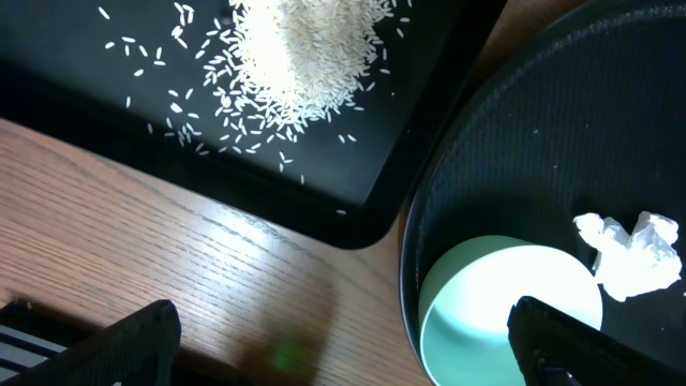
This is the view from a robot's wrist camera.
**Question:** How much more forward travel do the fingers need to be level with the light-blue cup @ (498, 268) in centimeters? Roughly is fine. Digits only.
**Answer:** 13

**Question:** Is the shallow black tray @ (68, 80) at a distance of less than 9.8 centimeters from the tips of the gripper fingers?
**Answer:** nope

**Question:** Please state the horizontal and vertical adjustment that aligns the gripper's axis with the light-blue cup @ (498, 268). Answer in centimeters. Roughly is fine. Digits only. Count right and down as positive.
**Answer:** 11, 9

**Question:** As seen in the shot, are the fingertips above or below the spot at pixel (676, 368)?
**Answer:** above

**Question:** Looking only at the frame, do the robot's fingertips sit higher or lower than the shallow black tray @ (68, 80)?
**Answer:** lower

